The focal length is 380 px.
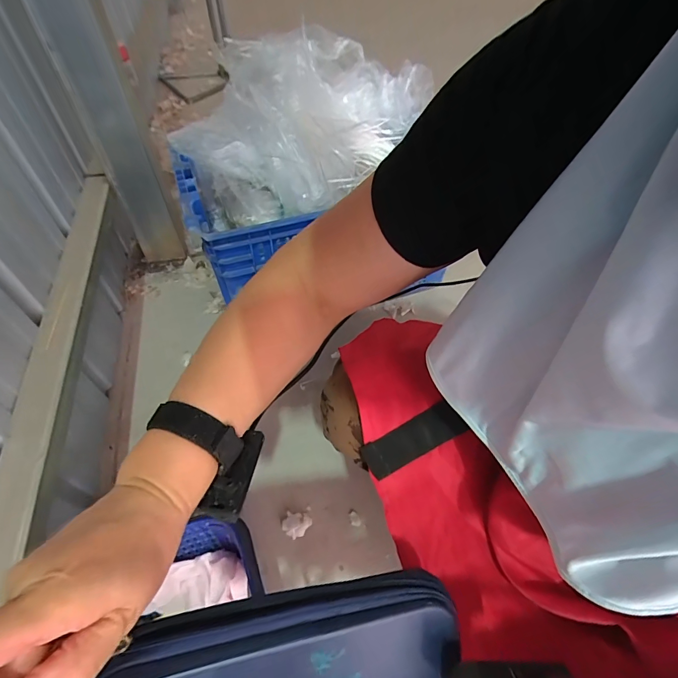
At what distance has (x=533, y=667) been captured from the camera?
218mm

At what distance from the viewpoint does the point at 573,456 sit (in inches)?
8.26

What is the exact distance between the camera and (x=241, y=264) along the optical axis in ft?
2.23

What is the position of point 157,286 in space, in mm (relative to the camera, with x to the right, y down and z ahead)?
(-437, -126, 907)

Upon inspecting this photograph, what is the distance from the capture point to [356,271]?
280 mm

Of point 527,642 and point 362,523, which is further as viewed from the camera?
point 362,523

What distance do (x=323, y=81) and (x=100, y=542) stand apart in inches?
32.45

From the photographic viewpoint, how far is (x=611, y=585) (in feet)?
0.60

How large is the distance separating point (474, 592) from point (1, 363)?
0.60 meters

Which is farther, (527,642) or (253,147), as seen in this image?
(253,147)

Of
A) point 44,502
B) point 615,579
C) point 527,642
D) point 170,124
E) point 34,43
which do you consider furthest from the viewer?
point 170,124

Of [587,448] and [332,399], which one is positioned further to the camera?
[332,399]

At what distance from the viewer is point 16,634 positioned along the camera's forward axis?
0.510ft

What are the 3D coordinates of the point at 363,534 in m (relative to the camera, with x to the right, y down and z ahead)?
(0.041, 0.322, 0.620)

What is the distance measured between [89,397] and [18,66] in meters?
0.56

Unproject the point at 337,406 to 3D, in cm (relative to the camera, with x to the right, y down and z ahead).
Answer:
(-0.1, 6.3, 35.0)

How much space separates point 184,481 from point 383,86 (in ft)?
2.68

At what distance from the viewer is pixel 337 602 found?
0.747ft

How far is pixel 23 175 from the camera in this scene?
595 millimetres

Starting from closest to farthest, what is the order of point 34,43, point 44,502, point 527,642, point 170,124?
1. point 527,642
2. point 44,502
3. point 34,43
4. point 170,124

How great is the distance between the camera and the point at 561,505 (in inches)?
8.82

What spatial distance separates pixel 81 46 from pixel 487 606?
0.94m

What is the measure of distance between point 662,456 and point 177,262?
0.97m
